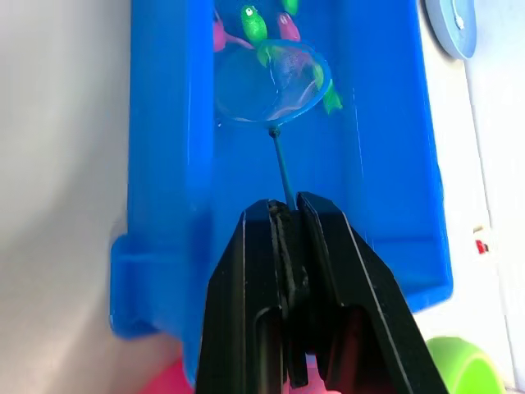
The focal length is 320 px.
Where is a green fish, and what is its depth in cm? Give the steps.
Position in the image: (253, 20)
Endpoints: (242, 29), (262, 19)
Size in the image = √((262 - 242)² + (29 - 19)²) = 22 px
Physical size ≈ 1.4 cm
Depth = focal length · physical size / size in the image = 320 · 1.4 / 22 = 20.4 cm
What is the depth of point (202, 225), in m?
0.098
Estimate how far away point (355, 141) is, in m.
0.254
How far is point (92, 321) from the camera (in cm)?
14.9
